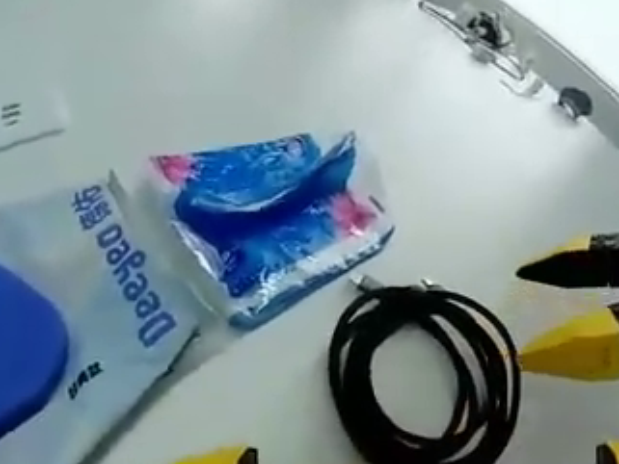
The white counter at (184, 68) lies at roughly 31.9 cm from the camera.
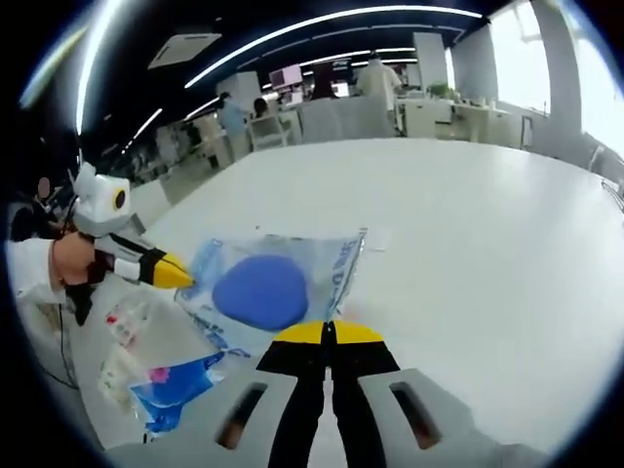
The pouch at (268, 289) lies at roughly 17.8 cm from the camera.
